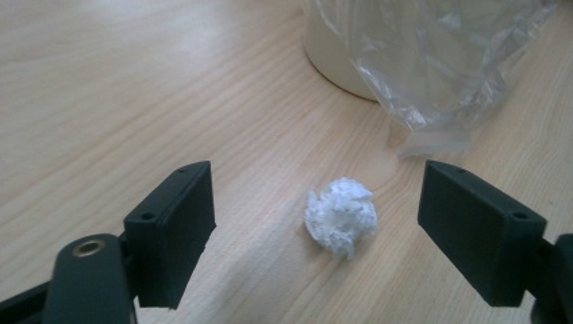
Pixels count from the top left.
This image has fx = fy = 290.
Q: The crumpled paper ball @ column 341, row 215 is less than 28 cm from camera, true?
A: Yep.
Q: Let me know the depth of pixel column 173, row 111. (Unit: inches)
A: 7
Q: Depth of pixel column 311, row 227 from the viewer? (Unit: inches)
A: 5
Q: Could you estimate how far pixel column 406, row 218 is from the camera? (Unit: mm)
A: 162
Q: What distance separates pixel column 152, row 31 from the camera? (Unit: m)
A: 0.23
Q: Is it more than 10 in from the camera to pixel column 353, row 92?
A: Nope.
